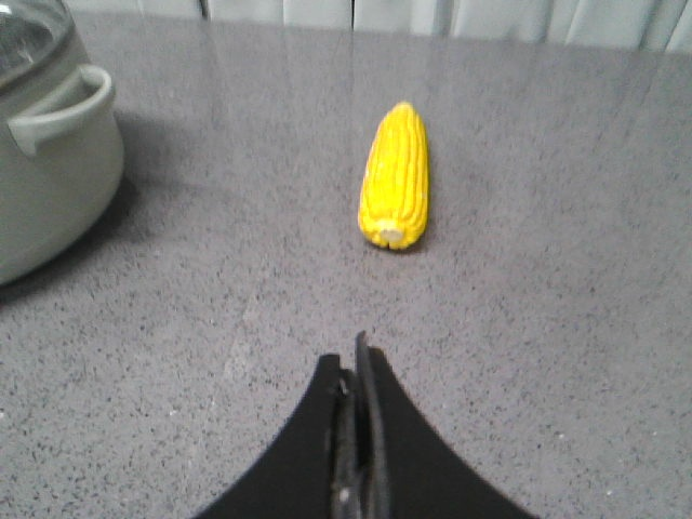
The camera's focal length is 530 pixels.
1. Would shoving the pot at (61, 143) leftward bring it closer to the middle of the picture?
no
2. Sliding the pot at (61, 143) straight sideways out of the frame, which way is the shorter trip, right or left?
left
